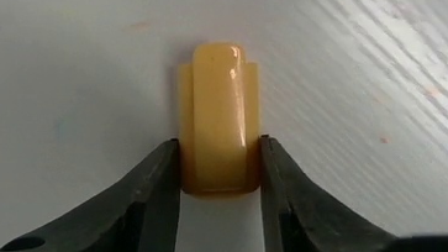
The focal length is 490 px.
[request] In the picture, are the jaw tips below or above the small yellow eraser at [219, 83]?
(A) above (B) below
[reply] B
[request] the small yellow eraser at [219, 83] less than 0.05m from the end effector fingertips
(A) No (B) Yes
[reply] B
